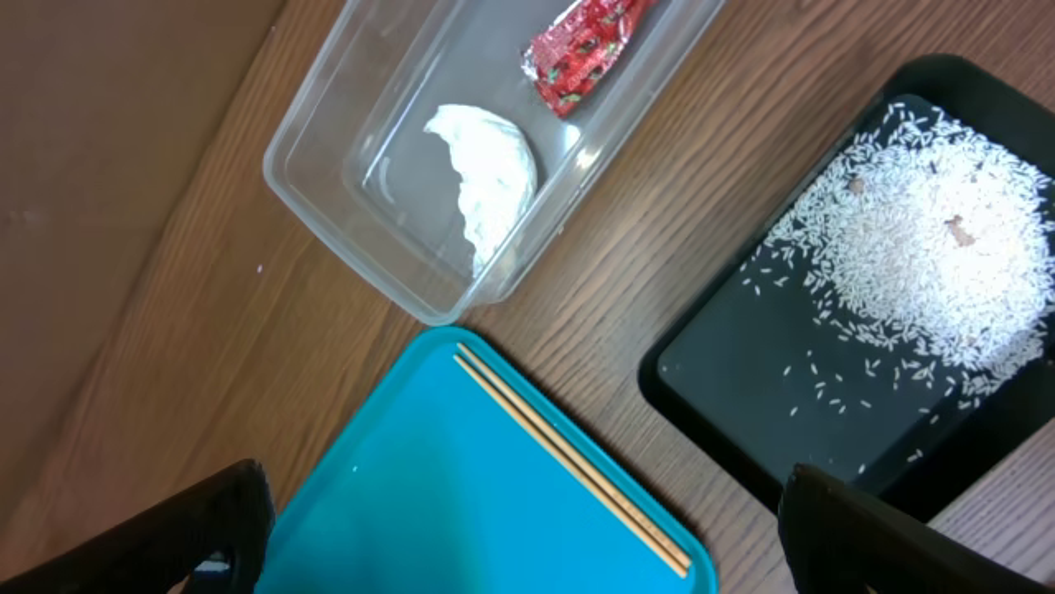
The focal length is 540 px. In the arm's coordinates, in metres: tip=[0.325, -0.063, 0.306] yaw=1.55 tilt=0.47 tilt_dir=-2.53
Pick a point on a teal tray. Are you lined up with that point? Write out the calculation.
Teal tray: pixel (437, 509)
Going straight down, the gripper lands at: (648, 319)
Error right in the image: about -0.174 m
Error up in the image: about -0.169 m
Image right, in the arm's axes = (cos(yaw), sin(yaw)) = (cos(1.55), sin(1.55)) = (0.021, 1.000)
Image up, in the arm's axes = (-sin(yaw), cos(yaw)) = (-1.000, 0.021)
Move = error right * image right + error up * image up = -0.174 * (0.021, 1.000) + (-0.169) * (-1.000, 0.021) = (0.165, -0.178) m
Target = tip + move = (0.325, -0.063) + (0.165, -0.178) = (0.490, -0.241) m
Distance to move = sqrt(0.165^2 + (-0.178)^2) = 0.243 m
Lined up (within 0.02 m)? 0.243 >= 0.02, so no
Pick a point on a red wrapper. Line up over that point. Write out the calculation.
Red wrapper: pixel (572, 55)
Going straight down, the gripper lands at: (648, 319)
Error right in the image: about -0.053 m
Error up in the image: about 0.189 m
Image right, in the arm's axes = (cos(yaw), sin(yaw)) = (cos(1.55), sin(1.55)) = (0.021, 1.000)
Image up, in the arm's axes = (-sin(yaw), cos(yaw)) = (-1.000, 0.021)
Move = error right * image right + error up * image up = -0.053 * (0.021, 1.000) + 0.189 * (-1.000, 0.021) = (-0.190, -0.049) m
Target = tip + move = (0.325, -0.063) + (-0.190, -0.049) = (0.135, -0.112) m
Distance to move = sqrt((-0.190)^2 + (-0.049)^2) = 0.196 m
Lined up to begin with (within 0.02 m)? 0.196 >= 0.02, so no
